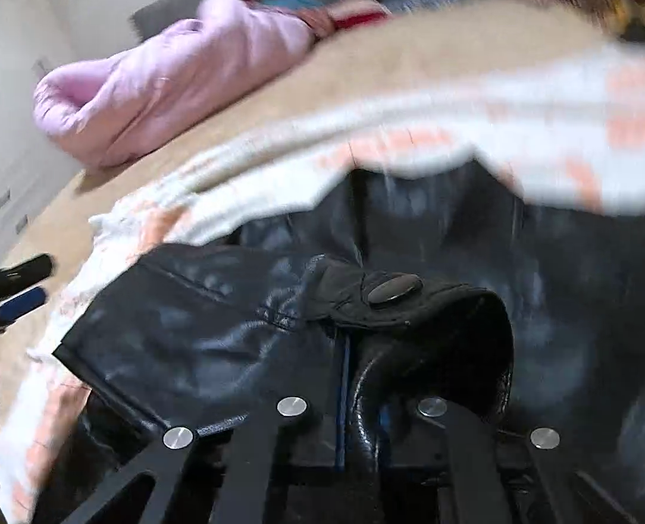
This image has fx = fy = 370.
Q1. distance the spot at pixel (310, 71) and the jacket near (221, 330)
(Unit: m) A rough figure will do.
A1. Approximately 0.87 metres.

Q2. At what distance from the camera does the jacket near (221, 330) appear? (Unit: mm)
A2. Roughly 225 millimetres.

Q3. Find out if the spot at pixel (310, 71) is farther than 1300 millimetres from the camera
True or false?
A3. false

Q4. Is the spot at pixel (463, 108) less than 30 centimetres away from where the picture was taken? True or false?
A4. false

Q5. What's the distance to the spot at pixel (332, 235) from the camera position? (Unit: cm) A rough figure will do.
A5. Roughly 29 centimetres from the viewpoint.

